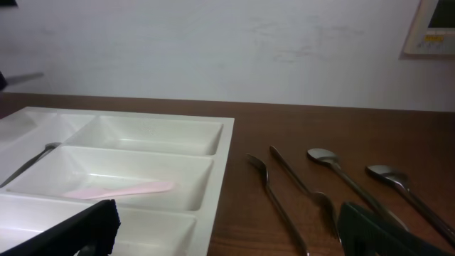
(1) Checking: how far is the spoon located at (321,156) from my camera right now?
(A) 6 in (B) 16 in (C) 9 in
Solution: (B) 16 in
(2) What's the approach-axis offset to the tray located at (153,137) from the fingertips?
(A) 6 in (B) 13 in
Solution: (B) 13 in
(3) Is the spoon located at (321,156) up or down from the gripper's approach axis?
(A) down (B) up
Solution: (A) down
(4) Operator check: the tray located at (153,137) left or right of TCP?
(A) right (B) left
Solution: (B) left
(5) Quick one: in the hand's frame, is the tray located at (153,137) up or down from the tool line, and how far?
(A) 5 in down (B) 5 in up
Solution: (A) 5 in down
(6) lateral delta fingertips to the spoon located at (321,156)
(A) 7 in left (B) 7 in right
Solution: (B) 7 in right
